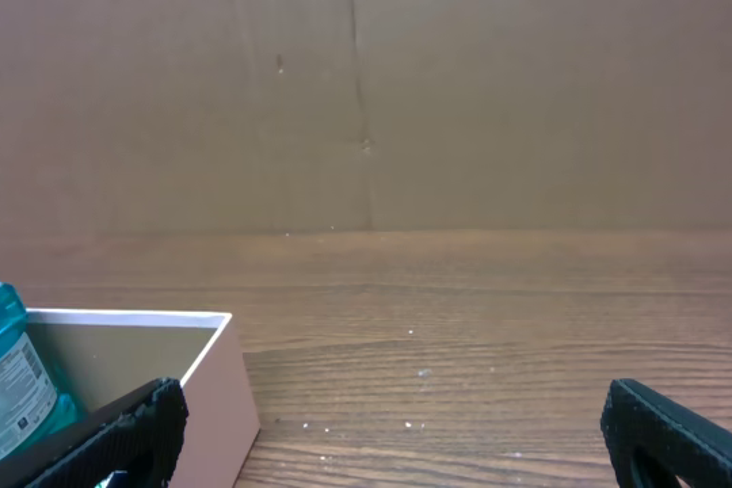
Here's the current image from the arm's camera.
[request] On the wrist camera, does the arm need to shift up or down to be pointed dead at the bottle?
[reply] Direction: down.
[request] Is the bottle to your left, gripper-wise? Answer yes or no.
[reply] Yes.
